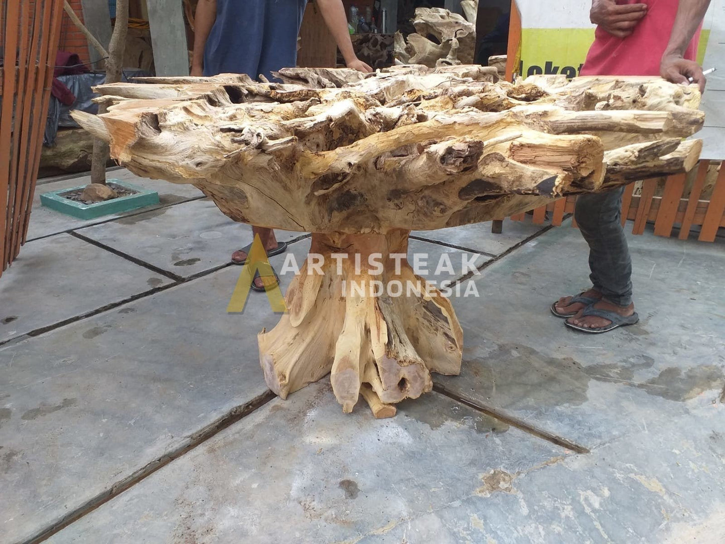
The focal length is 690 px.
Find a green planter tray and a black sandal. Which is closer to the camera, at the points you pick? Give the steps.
Green planter tray: at (100, 207), depth ~ 361.7 cm
Black sandal: at (606, 315), depth ~ 249.8 cm
Depths: 249.8 < 361.7
Closer: black sandal
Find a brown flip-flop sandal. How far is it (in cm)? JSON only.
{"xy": [573, 301], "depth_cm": 259.0}
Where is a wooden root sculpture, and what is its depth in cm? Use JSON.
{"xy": [387, 187], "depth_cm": 174.4}
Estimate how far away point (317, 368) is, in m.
2.191
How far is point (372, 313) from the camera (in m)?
2.078
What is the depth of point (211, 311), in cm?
259.7
